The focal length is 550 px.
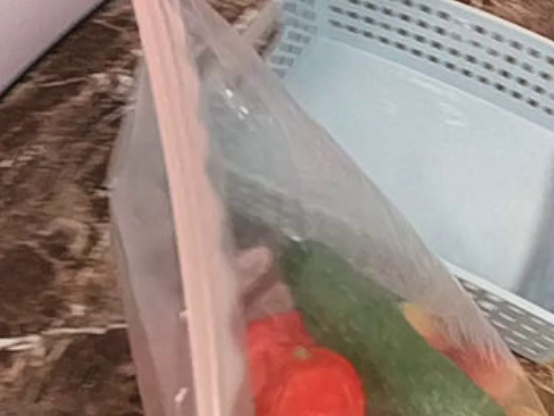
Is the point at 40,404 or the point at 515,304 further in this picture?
the point at 40,404

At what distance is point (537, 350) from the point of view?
1.011 ft

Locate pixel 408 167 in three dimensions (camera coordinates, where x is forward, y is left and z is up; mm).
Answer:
(406, -100, 31)

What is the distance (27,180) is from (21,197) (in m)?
0.017

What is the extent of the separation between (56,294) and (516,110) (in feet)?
1.292

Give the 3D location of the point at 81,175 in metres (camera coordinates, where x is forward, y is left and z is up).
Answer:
(0.425, 0.158, 0.028)

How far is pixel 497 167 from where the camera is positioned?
40.2cm

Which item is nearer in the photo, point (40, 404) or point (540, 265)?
point (40, 404)

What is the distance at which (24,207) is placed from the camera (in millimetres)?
415

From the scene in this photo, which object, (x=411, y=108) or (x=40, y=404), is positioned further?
(x=411, y=108)

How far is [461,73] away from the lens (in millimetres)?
429

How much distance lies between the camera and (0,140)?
452 mm

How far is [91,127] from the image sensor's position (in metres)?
0.449

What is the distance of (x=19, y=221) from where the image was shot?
1.337 feet

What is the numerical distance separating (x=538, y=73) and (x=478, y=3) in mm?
158

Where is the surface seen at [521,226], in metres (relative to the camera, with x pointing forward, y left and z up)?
(0.378, -0.182, -0.011)

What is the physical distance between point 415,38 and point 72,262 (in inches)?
12.79

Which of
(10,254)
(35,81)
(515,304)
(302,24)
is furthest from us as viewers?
(35,81)

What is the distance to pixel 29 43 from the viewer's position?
507mm

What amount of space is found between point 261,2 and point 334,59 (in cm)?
11.1

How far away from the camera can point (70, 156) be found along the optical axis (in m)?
0.436

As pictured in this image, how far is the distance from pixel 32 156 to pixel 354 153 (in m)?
0.272

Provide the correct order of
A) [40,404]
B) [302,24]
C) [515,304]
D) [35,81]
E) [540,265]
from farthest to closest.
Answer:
[35,81], [302,24], [540,265], [40,404], [515,304]
